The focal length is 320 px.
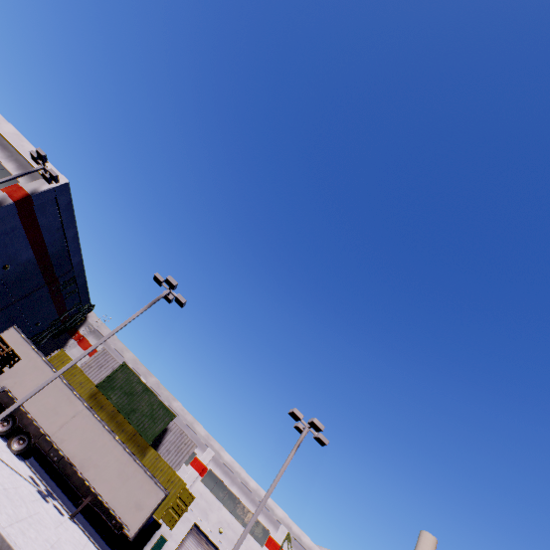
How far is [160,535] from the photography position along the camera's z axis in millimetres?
31371

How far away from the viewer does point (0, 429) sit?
16165mm

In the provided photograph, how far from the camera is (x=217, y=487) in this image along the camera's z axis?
35.1 metres

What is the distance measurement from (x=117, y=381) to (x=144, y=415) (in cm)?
355

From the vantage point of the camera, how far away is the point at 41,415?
20.0 m

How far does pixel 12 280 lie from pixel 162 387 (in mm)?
19619

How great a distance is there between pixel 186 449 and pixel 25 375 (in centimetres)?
1430

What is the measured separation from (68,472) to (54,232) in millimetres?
16427

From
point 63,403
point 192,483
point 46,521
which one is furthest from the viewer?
point 192,483

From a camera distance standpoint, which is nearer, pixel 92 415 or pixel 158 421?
pixel 92 415

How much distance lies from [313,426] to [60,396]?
16.5 m

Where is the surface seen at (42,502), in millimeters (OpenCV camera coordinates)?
(-10066, 9755, 13921)

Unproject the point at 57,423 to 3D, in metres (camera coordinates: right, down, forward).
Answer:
(-13.77, 9.26, 20.10)

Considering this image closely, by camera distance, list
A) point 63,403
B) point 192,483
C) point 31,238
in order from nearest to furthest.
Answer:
1. point 63,403
2. point 31,238
3. point 192,483

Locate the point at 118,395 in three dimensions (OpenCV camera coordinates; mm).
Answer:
(-12740, 9670, 25938)

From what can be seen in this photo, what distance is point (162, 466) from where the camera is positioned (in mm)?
25060

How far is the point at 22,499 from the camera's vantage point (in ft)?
38.8

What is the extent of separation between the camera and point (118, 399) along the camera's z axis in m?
25.8

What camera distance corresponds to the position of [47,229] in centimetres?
2294

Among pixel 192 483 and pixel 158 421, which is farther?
pixel 192 483

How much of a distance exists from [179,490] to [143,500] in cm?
534

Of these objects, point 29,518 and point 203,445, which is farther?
point 203,445

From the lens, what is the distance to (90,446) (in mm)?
20219
